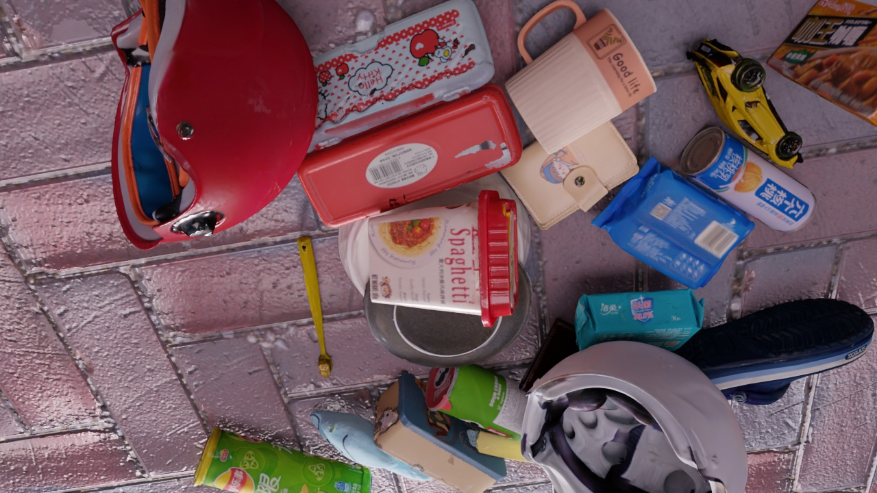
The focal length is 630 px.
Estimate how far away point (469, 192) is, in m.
0.638
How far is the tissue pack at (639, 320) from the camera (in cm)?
69.1
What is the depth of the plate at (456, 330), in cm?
65.7
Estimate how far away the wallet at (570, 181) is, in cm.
61.8
